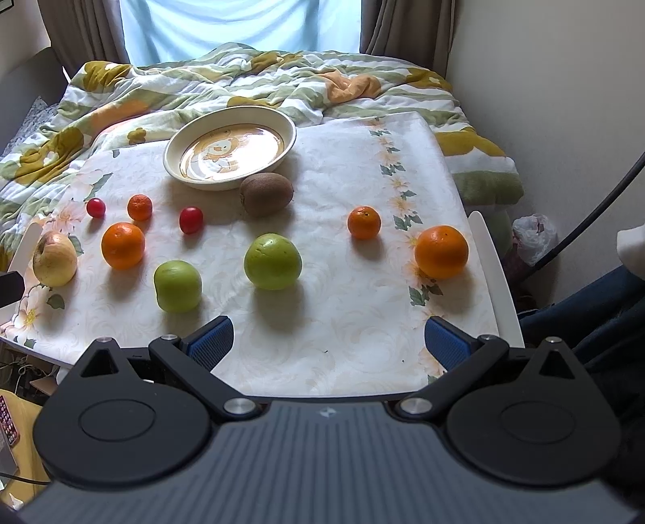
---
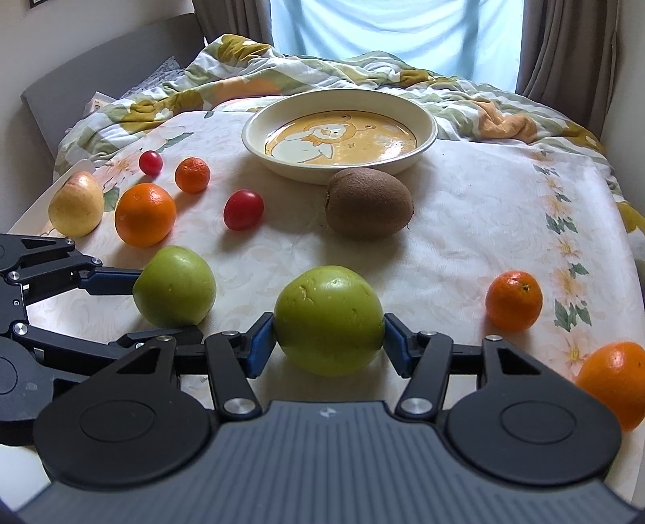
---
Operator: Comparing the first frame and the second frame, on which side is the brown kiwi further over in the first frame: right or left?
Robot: left
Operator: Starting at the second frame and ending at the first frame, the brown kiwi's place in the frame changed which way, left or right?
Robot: left
